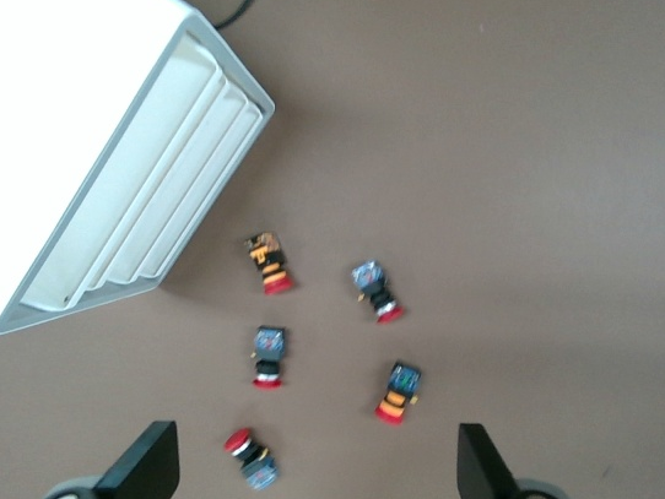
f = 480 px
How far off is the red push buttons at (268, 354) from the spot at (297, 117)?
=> Estimated: 30.7 centimetres.
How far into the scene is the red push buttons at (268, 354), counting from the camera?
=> Looks like 61.0 centimetres.
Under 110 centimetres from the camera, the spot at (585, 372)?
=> Yes
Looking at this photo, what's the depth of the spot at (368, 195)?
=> About 61.3 centimetres from the camera.
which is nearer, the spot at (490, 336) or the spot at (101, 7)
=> The spot at (101, 7) is nearer.
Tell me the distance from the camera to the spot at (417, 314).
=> About 61.5 centimetres from the camera.
